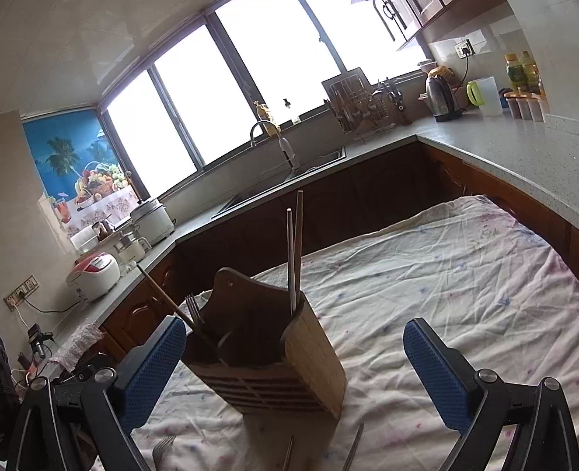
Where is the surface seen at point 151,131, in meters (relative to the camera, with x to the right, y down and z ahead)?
(-1.214, -0.923, 2.027)

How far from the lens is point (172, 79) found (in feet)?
5.965

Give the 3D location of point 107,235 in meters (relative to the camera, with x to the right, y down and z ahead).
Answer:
(-1.301, -0.006, 1.609)

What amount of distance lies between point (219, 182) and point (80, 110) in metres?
1.590

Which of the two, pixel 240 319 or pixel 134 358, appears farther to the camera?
pixel 240 319

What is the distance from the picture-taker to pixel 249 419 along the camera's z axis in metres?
0.289

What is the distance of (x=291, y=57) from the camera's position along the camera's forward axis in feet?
5.349

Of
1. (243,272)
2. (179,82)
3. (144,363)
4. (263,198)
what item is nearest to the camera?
(144,363)

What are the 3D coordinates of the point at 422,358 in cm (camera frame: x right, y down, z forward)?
(5.1, 4.7, 8.7)

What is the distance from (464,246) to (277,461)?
0.415 metres

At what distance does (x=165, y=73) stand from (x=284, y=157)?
1321 millimetres

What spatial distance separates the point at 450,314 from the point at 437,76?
44.24 inches

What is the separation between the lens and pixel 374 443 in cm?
19.7

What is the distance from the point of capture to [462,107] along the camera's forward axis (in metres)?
1.096

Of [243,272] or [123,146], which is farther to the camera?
[123,146]

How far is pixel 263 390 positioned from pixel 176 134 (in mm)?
2234

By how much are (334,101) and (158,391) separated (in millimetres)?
1583

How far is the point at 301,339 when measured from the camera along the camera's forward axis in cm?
22.2

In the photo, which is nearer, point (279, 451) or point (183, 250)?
point (279, 451)

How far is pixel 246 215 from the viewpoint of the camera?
53.73 inches

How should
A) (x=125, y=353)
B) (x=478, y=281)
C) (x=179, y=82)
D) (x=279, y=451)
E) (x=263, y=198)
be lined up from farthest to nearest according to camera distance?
1. (x=179, y=82)
2. (x=263, y=198)
3. (x=125, y=353)
4. (x=478, y=281)
5. (x=279, y=451)

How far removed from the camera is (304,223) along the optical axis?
1338 mm

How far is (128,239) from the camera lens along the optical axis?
148.4 centimetres
